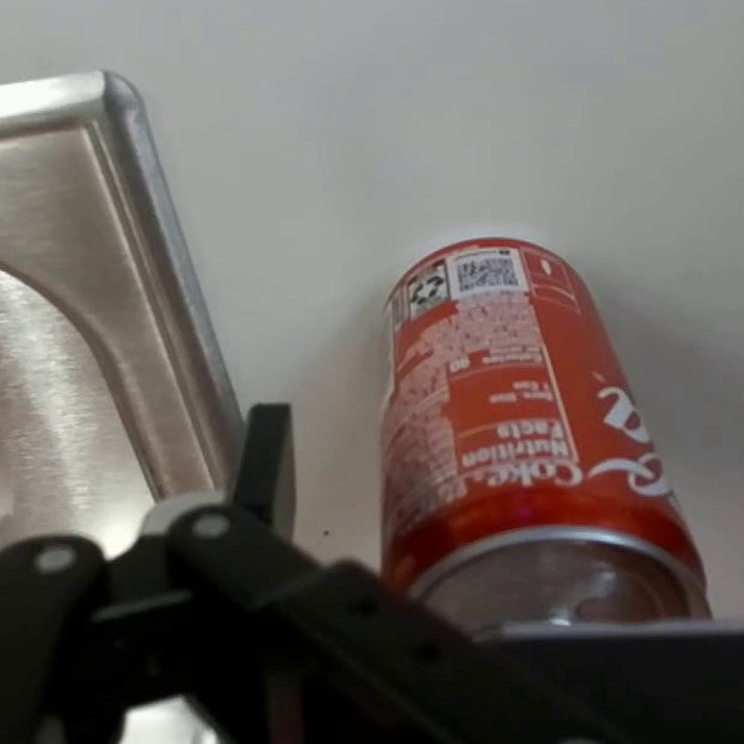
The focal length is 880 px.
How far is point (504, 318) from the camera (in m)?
0.18
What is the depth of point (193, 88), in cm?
20.5
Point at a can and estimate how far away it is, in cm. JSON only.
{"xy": [534, 532], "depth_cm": 13.3}
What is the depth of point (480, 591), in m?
0.14
